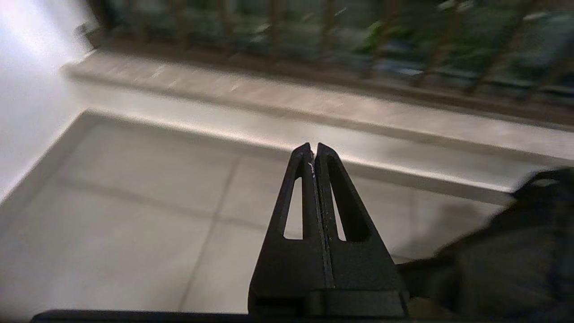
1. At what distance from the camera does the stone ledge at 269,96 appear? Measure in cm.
About 81.2 centimeters.
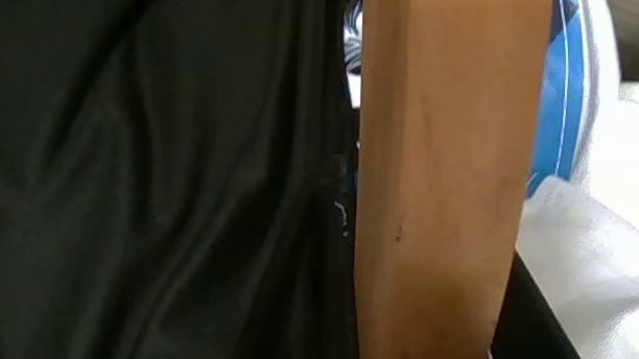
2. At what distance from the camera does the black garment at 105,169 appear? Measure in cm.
About 28.6 centimeters.
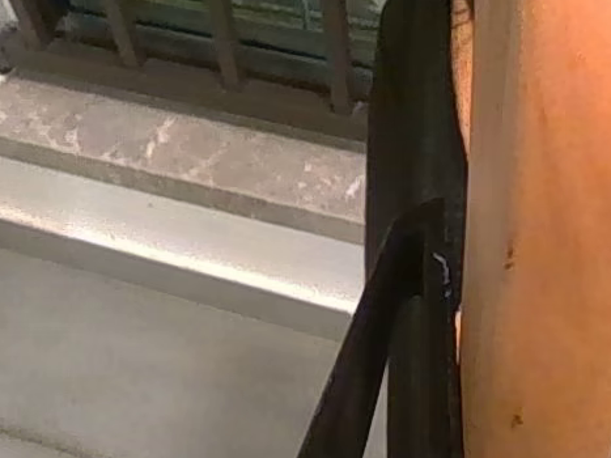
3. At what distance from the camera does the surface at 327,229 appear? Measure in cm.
About 94.1 centimeters.
